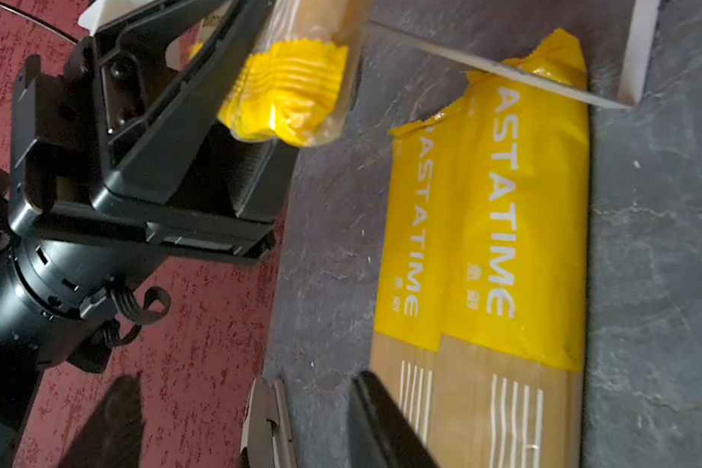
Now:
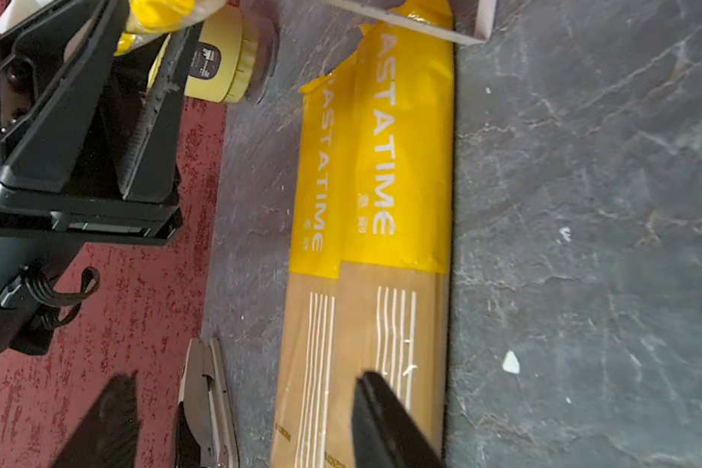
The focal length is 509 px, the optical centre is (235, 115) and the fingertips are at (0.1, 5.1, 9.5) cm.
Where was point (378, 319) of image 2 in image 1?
[492, 413]
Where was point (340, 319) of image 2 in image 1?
[440, 400]
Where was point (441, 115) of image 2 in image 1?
[574, 186]
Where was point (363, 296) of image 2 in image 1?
[473, 381]
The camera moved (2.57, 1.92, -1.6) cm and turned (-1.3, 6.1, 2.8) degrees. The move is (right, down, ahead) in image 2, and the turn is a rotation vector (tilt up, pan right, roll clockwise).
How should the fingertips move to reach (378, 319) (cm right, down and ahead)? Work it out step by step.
Match in image 1: (492, 413)
Lens distortion: small
Corrected for the turn = (492, 413) rotated by (1.3, -6.1, -2.8) degrees = (437, 373)
Parallax in x = 437 - 378 = 59 px
Pixels from centre = 437 - 235 = 202 px
Depth = (focal length * move right - pixels from centre * move ahead) / parallax = (509 * 2.57 - 202 * (-1.6)) / 59 = (1308.13 - (-323.2)) / 59 = 1631.33 / 59 = 27.6 cm
Right of the camera ~ 7.7 cm
Down from the camera ~ 10.4 cm
From the fingertips = (right, down, depth) - fingertips = (7.7, 10.4, 27.6) - (0.1, 5.1, 9.5) = (7.6, 5.3, 18.1) cm
Between the fingers? no
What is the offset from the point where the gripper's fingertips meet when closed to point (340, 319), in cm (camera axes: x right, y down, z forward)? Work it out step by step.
Match in image 1: (440, 400)
Lens distortion: small
Corrected for the turn = (440, 400) rotated by (1.3, -6.1, -2.8) degrees = (390, 366)
Parallax in x = 390 - 340 = 50 px
Pixels from centre = 390 - 235 = 155 px
Depth = (focal length * move right - pixels from centre * move ahead) / parallax = (509 * 2.57 - 155 * (-1.6)) / 50 = (1308.13 - (-248)) / 50 = 1556.13 / 50 = 31.1 cm
Right of the camera ~ 6.4 cm
Down from the camera ~ 11.7 cm
From the fingertips = (right, down, depth) - fingertips = (6.4, 11.7, 31.1) - (0.1, 5.1, 9.5) = (6.3, 6.6, 21.6) cm
Between the fingers? no
